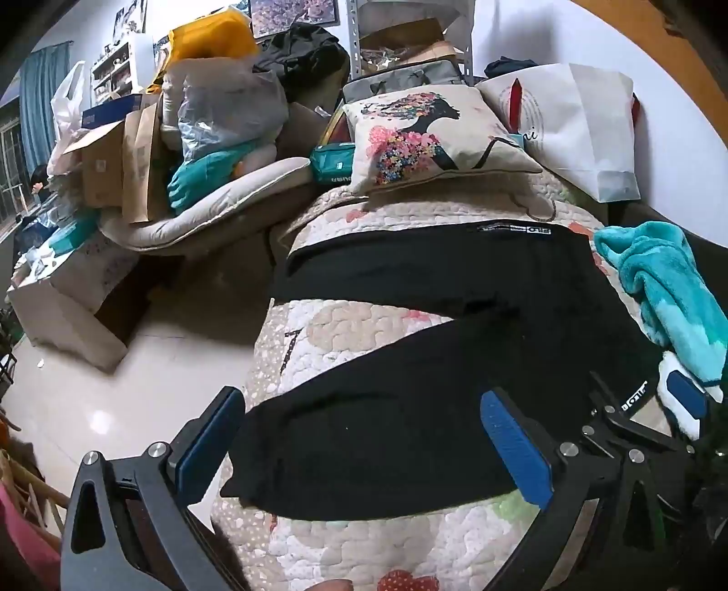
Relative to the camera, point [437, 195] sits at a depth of 20.1 inches.
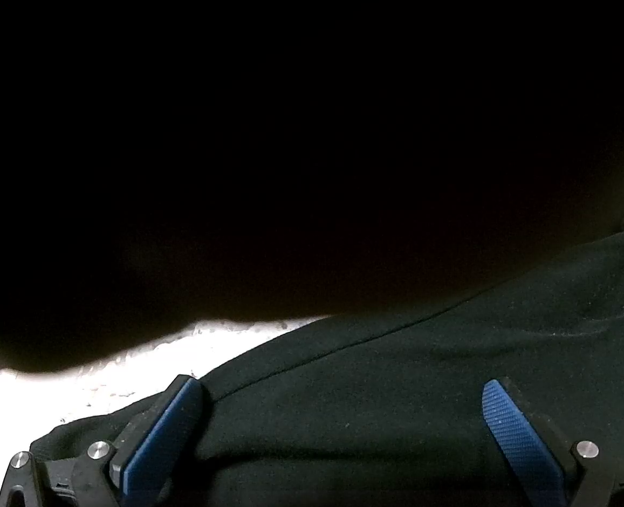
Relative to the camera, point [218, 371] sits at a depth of 4.1 inches.
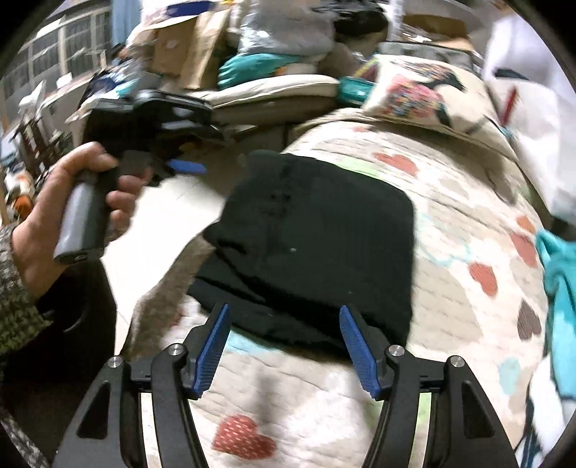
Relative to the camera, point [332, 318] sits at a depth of 5.9 inches.
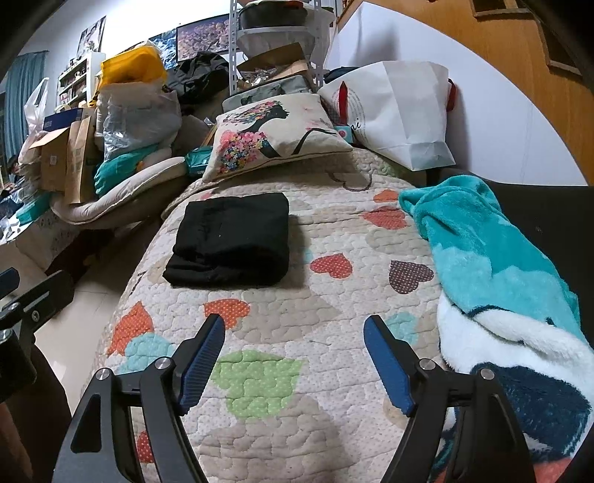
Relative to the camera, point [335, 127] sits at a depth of 25.2 inches.
